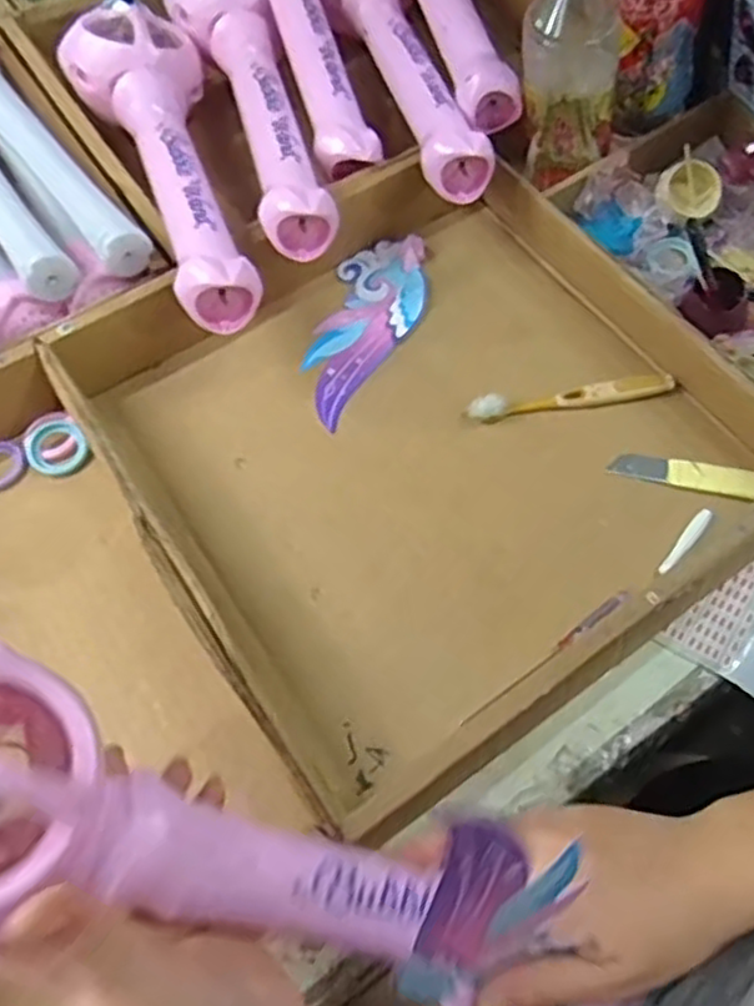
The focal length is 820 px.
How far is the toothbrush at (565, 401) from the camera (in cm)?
55.5
